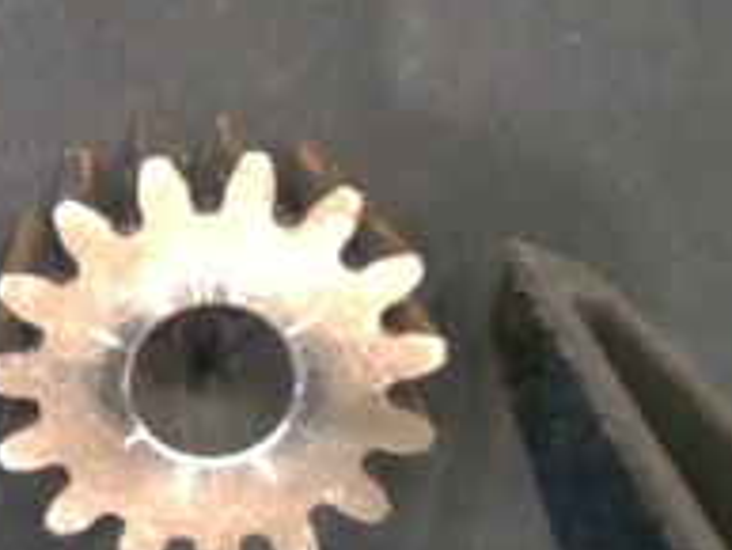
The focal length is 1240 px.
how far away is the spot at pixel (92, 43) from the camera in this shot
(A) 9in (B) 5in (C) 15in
(B)
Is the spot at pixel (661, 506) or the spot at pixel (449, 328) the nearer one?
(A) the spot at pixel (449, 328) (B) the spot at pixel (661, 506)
(B)
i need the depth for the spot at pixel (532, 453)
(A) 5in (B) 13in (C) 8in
(A)
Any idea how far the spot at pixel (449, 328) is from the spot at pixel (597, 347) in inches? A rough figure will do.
1in
